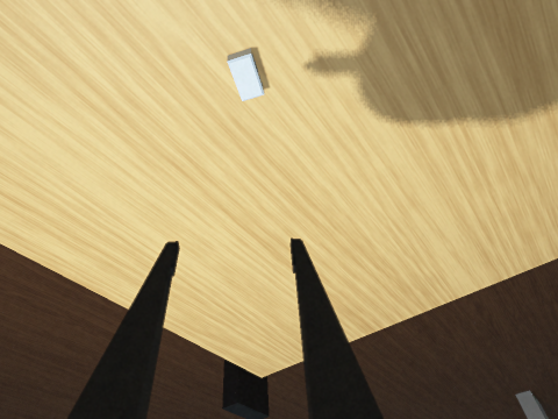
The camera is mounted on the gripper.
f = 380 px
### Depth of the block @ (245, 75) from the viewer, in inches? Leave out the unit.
10.6

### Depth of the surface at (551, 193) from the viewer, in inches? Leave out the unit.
15.3

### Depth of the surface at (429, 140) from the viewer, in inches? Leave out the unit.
13.2

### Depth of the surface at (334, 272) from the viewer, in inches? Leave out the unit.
17.7

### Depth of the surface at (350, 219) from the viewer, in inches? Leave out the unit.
15.5

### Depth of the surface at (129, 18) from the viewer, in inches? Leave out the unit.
9.9

